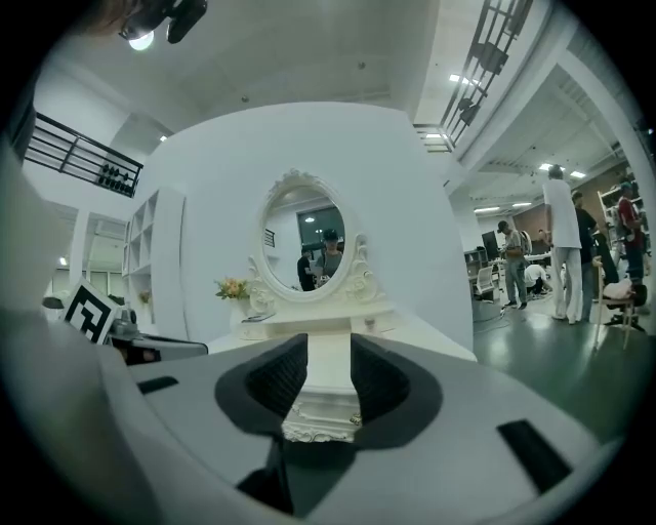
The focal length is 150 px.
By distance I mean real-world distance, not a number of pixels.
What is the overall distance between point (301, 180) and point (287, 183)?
82 mm

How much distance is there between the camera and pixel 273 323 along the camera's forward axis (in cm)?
61.4

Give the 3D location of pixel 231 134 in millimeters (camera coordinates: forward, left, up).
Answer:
(970, 819, 1070)

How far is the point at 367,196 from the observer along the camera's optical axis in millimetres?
731

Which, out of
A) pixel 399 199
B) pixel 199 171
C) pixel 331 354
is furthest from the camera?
pixel 199 171

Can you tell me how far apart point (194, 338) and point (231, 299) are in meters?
0.604

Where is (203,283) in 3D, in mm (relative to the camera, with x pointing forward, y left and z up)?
(878, 839, -155)

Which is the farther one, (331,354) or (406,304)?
(406,304)

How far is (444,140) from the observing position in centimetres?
205.9

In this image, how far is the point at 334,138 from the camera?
2.588 feet

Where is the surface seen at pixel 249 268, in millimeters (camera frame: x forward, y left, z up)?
(772, 415, -40)

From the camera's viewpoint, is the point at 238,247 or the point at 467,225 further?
the point at 467,225

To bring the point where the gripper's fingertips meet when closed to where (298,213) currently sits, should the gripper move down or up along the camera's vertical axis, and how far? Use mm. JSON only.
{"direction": "up", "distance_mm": 306}

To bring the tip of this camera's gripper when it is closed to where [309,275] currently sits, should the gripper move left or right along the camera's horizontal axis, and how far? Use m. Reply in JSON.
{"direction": "left", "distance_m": 0.086}

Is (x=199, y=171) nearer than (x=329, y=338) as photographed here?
No

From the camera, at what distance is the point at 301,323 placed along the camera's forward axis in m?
0.684

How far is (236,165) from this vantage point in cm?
89.7

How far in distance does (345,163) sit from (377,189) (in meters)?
0.230

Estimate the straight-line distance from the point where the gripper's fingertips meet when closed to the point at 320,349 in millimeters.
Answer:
455

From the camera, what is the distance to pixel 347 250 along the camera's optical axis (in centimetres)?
69.1

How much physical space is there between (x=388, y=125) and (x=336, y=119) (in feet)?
1.115

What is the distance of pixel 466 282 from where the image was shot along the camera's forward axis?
23.92 inches

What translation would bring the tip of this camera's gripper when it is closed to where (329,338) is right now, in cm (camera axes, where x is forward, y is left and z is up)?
(45.4, -1.5, -25.0)

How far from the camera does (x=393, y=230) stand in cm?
69.8

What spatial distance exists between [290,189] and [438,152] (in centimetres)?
308.9

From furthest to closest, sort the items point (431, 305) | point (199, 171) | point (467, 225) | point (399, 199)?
point (467, 225) → point (199, 171) → point (399, 199) → point (431, 305)

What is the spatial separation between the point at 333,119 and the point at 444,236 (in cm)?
98.5
